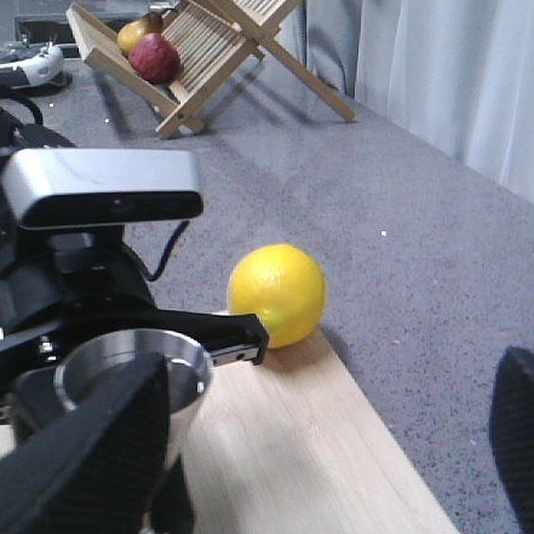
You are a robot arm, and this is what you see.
After a 10 centimetres push forward along its pointing axis, is the end effector still shy of the jigger near (95, 359)? (yes/no)

no

Give me the side offset to the jigger near (95, 359), measured from the fingertips.

I'd say 8.4 centimetres left.

